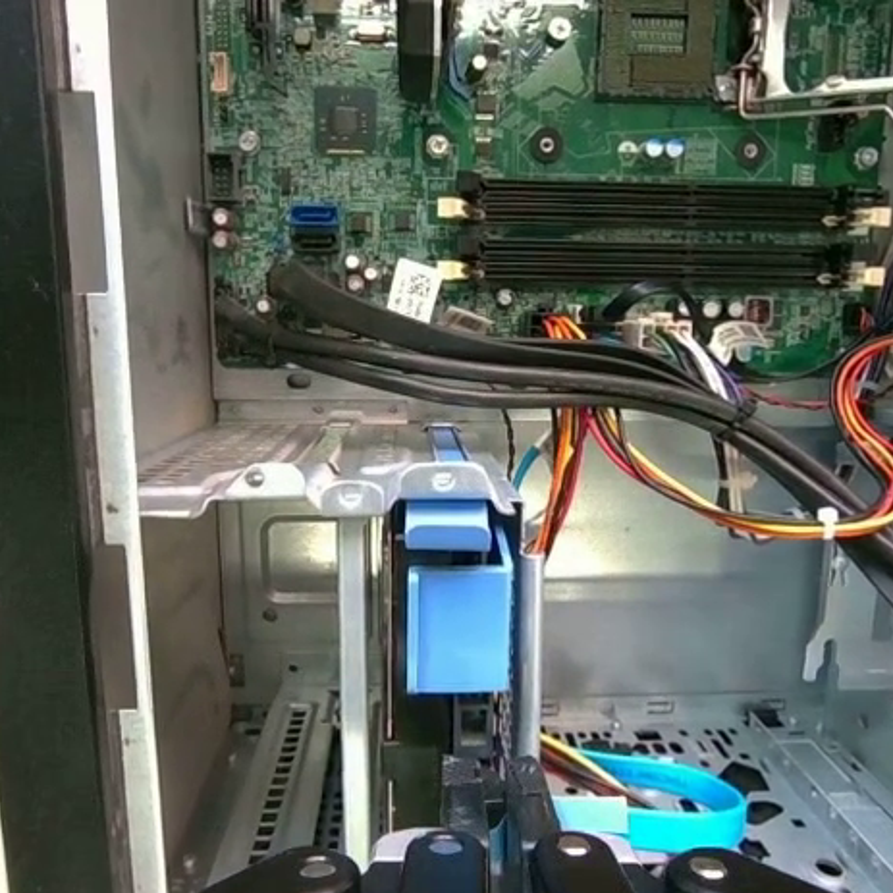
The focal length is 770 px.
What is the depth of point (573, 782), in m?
0.21
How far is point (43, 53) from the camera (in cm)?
11.7
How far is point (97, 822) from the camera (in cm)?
14.0
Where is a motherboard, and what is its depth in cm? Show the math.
Position in the image: (554, 155)
Edges: (207, 187), (876, 187)
Size in the image = 876 - 207 = 669 px
True size ≈ 24.2 cm
Depth = focal length · true size / size in the image = 770 · 24.2 / 669 = 27.9 cm
